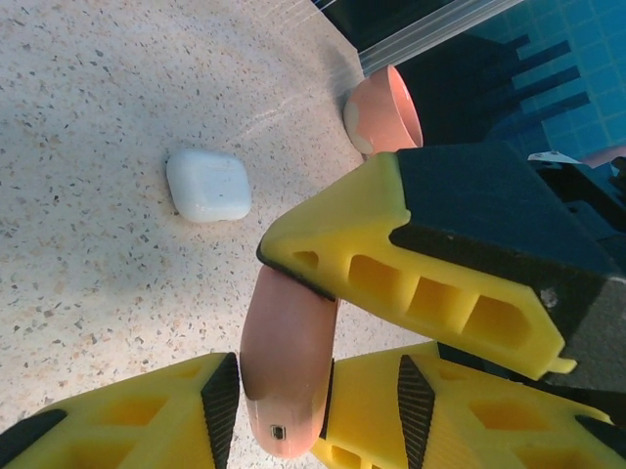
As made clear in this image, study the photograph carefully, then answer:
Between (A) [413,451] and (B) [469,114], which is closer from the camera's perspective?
(A) [413,451]

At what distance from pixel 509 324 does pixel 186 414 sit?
60mm

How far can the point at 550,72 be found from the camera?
587 millimetres

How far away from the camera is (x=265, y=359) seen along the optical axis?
3.28 inches

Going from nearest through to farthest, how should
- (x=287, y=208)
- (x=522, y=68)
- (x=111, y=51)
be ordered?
(x=111, y=51)
(x=287, y=208)
(x=522, y=68)

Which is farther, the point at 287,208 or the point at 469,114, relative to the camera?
the point at 469,114

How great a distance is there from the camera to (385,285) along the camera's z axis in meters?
0.081

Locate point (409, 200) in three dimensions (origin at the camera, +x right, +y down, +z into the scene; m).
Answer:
(0.019, -0.006, 0.074)

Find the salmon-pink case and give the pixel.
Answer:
(284, 353)

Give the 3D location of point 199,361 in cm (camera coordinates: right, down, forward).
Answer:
(-2.6, 2.9, 8.6)

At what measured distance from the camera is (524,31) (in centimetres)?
60.4

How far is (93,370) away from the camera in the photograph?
6.27 inches

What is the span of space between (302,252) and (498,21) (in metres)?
0.716

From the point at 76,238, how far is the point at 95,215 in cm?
1.5

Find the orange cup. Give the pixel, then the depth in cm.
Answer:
(386, 107), 45.7 cm

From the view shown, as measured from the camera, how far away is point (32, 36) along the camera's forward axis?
0.178 metres

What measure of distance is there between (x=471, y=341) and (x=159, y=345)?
0.531 feet

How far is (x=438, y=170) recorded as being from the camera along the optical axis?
8.5 centimetres

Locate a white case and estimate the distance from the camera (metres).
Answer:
[207, 184], 0.221 metres

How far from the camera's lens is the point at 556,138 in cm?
58.2
